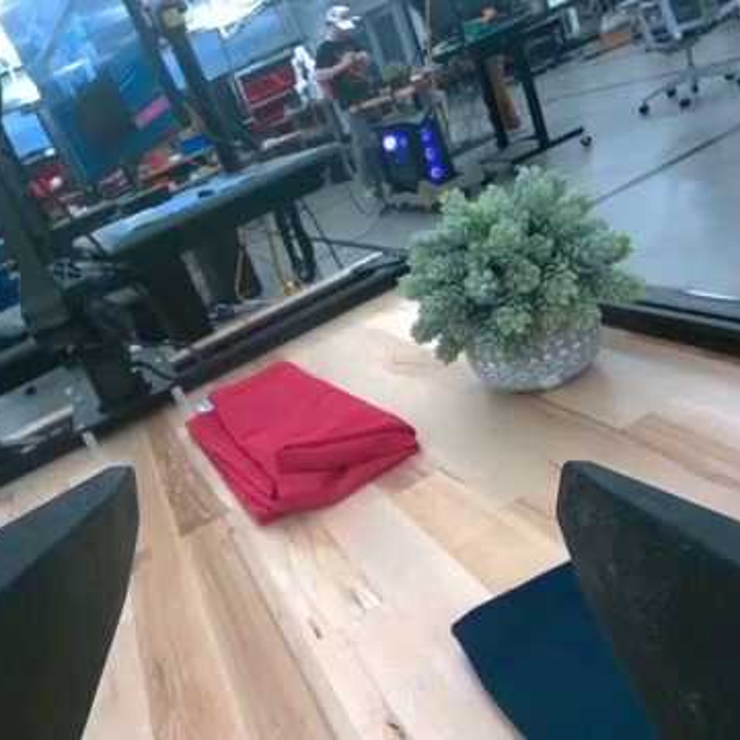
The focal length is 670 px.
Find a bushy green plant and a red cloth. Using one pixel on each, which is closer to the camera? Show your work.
Bushy green plant: pixel (514, 276), depth: about 40.0 cm
Red cloth: pixel (299, 414), depth: about 57.1 cm
Compare the depths: 40.0 < 57.1
Closer: bushy green plant
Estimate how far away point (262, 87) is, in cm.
419.1
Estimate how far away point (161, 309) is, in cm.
118.0
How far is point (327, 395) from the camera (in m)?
0.579
